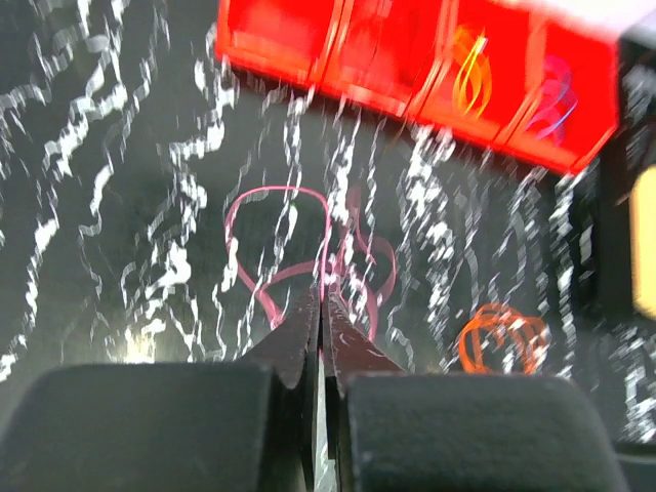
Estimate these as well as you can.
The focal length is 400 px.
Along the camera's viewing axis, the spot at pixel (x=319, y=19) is 50 cm out.
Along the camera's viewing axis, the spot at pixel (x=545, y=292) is 51 cm out.
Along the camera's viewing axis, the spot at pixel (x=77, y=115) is 41 cm out.
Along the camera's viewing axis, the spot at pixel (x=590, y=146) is 51 cm out.
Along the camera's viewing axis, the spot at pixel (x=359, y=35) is 51 cm out.
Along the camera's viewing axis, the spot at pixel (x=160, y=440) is 3 cm out.
